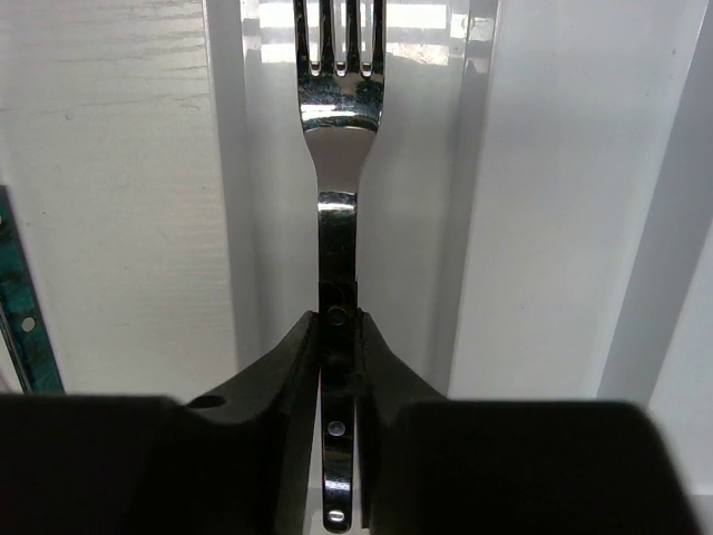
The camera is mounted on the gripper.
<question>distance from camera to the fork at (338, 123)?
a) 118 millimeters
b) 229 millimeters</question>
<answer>a)</answer>
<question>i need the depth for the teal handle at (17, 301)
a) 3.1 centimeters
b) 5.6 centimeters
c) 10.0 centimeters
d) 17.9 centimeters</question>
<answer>d)</answer>
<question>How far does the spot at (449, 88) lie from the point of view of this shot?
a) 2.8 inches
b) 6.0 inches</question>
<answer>b)</answer>
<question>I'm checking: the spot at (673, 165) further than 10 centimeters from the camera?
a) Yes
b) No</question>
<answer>a)</answer>
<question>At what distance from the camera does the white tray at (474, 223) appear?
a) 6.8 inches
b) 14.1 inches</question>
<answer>a)</answer>
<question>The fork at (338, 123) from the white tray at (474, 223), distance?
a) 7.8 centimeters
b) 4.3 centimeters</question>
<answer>a)</answer>
